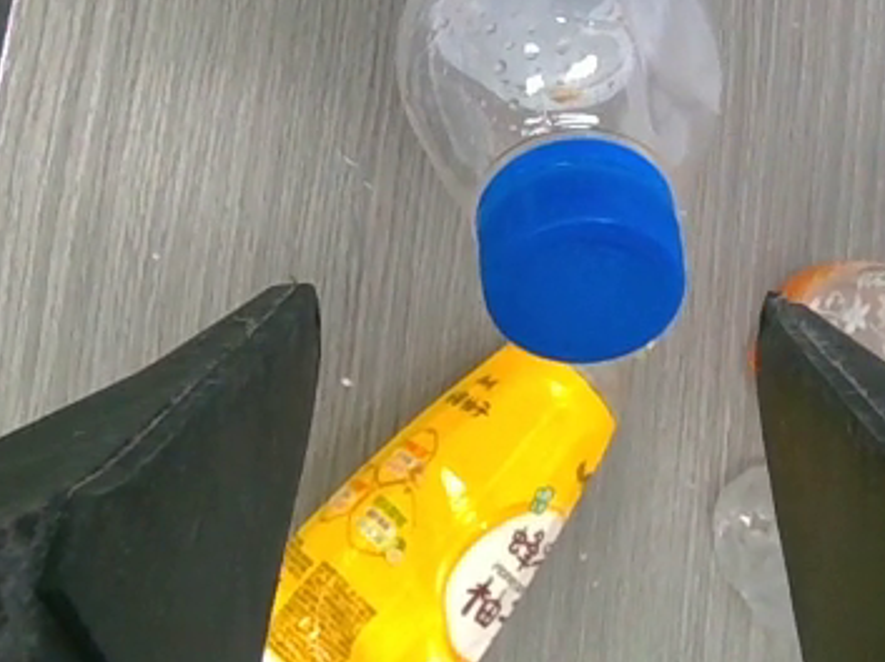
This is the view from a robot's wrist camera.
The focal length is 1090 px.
Which way the yellow label seen at (417, 552) moves to reach the blue cap seen at (580, 221), left or right in the image: right.
The way the blue cap seen at (580, 221) must go, vertically in the frame, to land at the yellow label seen at (417, 552) is down.
